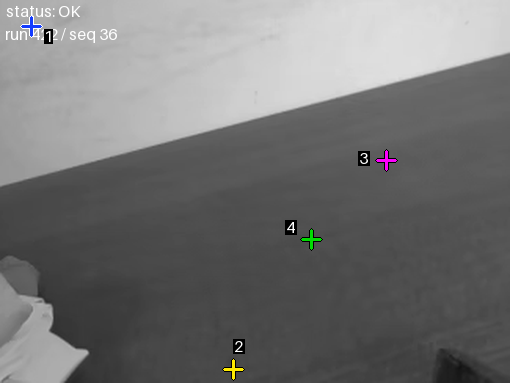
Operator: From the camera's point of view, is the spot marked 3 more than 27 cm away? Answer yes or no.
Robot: yes
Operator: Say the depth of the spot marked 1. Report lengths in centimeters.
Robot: The camera is 52.4 cm from the spot marked 1.
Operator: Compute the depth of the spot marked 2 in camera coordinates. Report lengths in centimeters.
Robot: Looks like 30.6 cm.
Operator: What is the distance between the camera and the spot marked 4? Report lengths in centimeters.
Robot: The depth is 40.6 cm.
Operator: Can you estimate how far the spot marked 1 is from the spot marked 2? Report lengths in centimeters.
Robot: My estimate is 42.5 cm.
